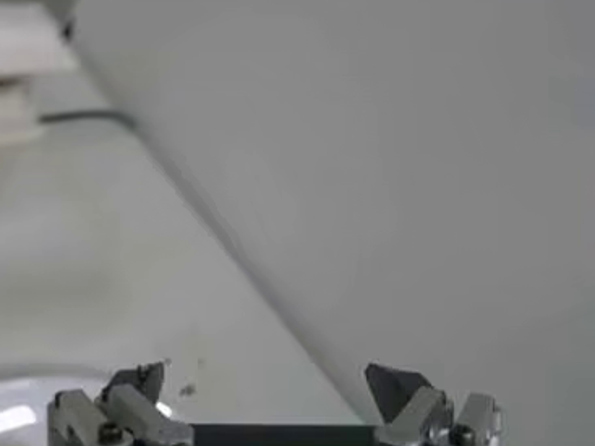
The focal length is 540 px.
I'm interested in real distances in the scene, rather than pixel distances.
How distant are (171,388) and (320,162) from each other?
24.5 centimetres

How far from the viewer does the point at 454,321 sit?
0.48 metres

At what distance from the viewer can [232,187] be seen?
557 millimetres

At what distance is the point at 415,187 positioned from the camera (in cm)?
46.9

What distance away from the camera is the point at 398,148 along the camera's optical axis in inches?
18.40

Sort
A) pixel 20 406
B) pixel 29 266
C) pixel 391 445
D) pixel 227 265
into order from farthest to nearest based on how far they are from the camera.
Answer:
pixel 227 265 → pixel 29 266 → pixel 20 406 → pixel 391 445

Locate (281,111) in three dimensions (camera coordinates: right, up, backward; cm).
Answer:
(-1.7, 10.4, -51.3)

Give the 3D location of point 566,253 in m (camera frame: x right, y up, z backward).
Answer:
(0.200, -0.024, -0.422)

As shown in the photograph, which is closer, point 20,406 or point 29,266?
point 20,406

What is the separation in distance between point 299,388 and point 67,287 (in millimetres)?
211

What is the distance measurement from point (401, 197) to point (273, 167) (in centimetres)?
13.2

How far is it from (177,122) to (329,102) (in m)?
0.18

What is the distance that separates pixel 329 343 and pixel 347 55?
0.859 feet

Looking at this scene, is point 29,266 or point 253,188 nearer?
point 29,266

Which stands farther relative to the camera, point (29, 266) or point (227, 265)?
point (227, 265)

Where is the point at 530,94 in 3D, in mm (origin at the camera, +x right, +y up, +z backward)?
(170, 93, -418)

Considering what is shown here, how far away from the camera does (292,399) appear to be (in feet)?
1.47

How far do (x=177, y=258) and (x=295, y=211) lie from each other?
0.13 m

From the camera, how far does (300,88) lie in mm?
501

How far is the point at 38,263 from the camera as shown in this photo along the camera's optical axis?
376 mm

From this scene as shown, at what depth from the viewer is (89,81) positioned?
54.3cm

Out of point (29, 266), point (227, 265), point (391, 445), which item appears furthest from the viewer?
point (227, 265)

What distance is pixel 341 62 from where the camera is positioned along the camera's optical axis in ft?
1.56
